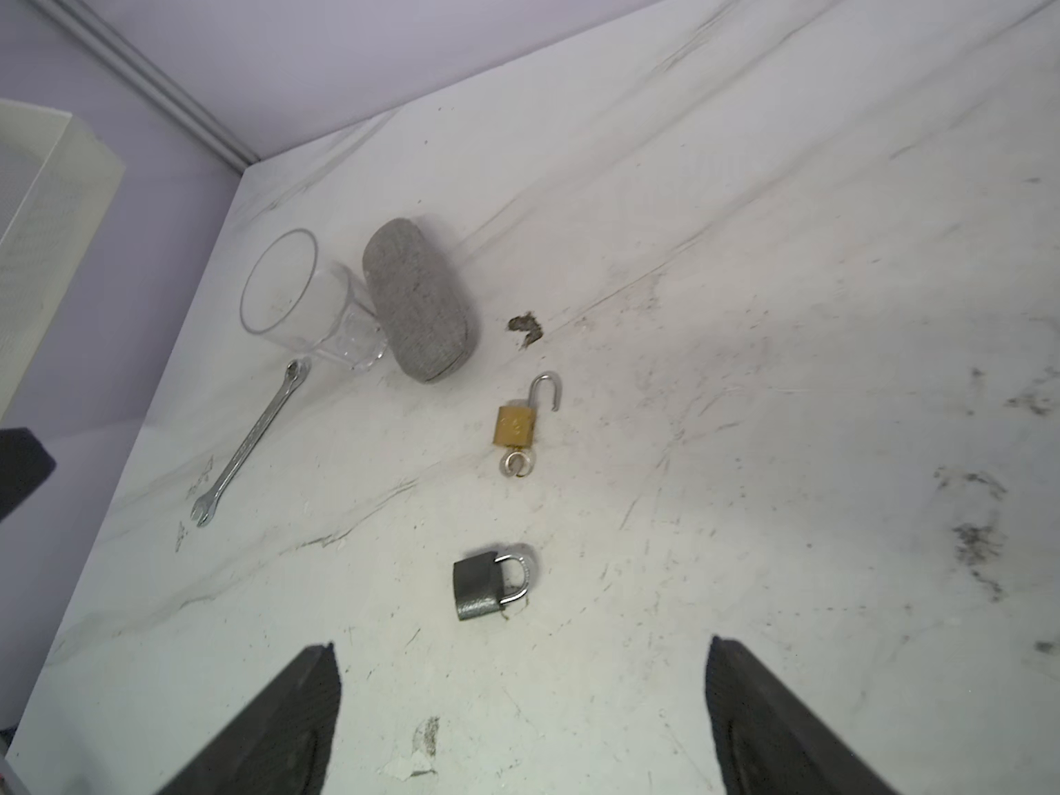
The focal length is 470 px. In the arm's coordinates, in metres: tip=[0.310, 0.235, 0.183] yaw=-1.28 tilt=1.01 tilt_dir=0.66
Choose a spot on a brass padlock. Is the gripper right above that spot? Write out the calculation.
Brass padlock: at (517, 418)
Spot straight below the gripper: (680, 648)
Gap right in the picture ≈ -0.080 m
Gap up in the picture ≈ 0.123 m
Picture right, in the arm's axes = (cos(yaw), sin(yaw)) = (cos(-1.28), sin(-1.28)) = (0.287, -0.958)
Picture up, in the arm's axes = (-sin(yaw), cos(yaw)) = (0.958, 0.287)
Move = gap right × picture right + gap up × picture up = -0.080 × (0.287, -0.958) + 0.123 × (0.958, 0.287) = (0.095, 0.112) m
New position = tip + move = (0.310, 0.235) + (0.095, 0.112) = (0.405, 0.347) m
Distance to move = √(0.095² + 0.112²) = 0.147 m
Lined up (within 0.02 m)? 0.147 ≥ 0.02, so no
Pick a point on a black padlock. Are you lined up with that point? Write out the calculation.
Black padlock: at (479, 582)
Spot straight below the gripper: (680, 648)
Gap right in the picture ≈ -0.106 m
Gap up in the picture ≈ 0.032 m
Picture right, in the arm's axes = (cos(yaw), sin(yaw)) = (cos(-1.28), sin(-1.28)) = (0.287, -0.958)
Picture up, in the arm's axes = (-sin(yaw), cos(yaw)) = (0.958, 0.287)
Move = gap right × picture right + gap up × picture up = -0.106 × (0.287, -0.958) + 0.032 × (0.958, 0.287) = (0.000, 0.111) m
New position = tip + move = (0.310, 0.235) + (0.000, 0.111) = (0.310, 0.346) m
Distance to move = √(0.000² + 0.111²) = 0.111 m
Lined up (within 0.02 m)? 0.111 ≥ 0.02, so no
